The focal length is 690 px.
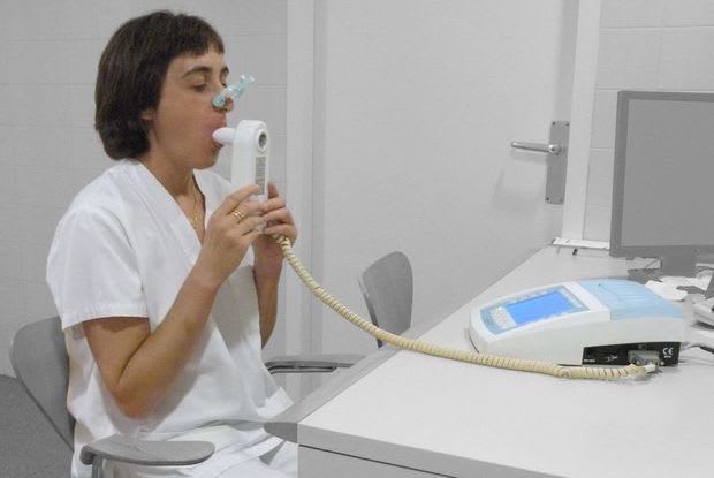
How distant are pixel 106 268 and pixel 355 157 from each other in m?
1.53

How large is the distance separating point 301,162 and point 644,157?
137 centimetres

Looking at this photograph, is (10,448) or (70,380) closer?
(70,380)

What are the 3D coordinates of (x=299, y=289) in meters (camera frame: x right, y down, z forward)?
(-0.22, 0.19, 2.66)

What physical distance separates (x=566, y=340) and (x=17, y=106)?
282 cm

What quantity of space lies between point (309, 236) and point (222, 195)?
1.17m

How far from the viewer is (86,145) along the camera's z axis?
2.95m

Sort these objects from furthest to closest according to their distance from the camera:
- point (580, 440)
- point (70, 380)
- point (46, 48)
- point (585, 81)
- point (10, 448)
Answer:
point (46, 48) > point (10, 448) > point (585, 81) > point (70, 380) > point (580, 440)

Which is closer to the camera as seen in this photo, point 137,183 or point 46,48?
point 137,183

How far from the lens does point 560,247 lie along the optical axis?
6.67ft

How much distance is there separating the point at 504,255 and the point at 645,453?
161 cm

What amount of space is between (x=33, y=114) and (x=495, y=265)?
6.87 ft

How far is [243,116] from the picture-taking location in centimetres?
264

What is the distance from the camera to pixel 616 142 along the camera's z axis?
4.95 ft

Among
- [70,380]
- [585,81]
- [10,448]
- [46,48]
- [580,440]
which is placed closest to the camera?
[580,440]

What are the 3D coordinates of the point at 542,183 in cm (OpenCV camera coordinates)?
(62, -18, 231)

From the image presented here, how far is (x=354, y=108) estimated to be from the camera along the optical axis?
2.57 m

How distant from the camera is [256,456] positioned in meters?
1.25

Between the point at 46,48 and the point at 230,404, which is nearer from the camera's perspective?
the point at 230,404

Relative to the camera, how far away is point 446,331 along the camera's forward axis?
1237mm

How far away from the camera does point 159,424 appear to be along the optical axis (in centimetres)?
124

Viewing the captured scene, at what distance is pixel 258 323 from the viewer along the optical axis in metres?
1.43

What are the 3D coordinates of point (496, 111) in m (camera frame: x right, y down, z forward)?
(0.47, -0.43, 2.34)
